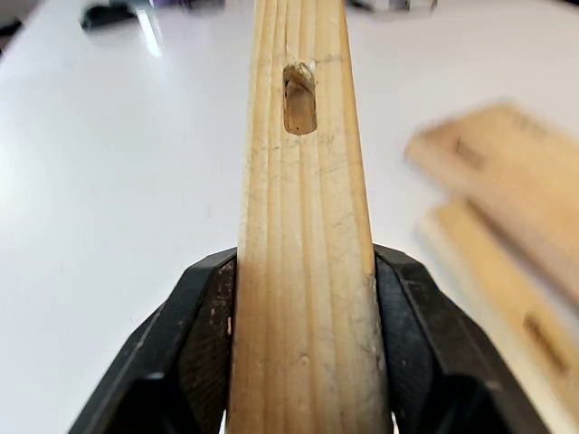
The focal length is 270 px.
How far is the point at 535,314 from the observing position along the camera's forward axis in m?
0.155

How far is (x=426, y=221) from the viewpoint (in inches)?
8.15

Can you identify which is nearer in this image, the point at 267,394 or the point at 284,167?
the point at 267,394

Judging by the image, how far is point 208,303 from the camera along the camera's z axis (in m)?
0.065

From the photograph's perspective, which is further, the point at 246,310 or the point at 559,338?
the point at 559,338

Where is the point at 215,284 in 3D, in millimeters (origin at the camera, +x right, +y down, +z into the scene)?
(-21, 13, 71)

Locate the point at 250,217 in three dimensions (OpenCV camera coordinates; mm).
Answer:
(-15, -6, 90)

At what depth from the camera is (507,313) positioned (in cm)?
15.5

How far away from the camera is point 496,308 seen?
0.159 m

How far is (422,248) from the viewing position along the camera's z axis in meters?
0.214

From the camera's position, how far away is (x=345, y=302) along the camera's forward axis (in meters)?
0.075

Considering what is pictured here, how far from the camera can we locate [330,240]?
3.25 inches

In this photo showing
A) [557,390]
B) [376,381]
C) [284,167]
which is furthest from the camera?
[557,390]

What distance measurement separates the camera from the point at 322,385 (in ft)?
0.226

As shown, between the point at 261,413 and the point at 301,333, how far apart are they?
0.070 feet

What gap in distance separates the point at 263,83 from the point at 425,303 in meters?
0.102

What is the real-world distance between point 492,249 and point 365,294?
155 millimetres

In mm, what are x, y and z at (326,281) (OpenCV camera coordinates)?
(8, 13, 77)

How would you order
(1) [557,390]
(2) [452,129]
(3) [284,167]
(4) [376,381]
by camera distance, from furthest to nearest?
(2) [452,129]
(1) [557,390]
(3) [284,167]
(4) [376,381]

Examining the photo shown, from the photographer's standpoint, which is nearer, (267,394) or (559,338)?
(267,394)

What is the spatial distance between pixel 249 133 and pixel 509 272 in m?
0.176

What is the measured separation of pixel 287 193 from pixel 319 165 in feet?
0.051
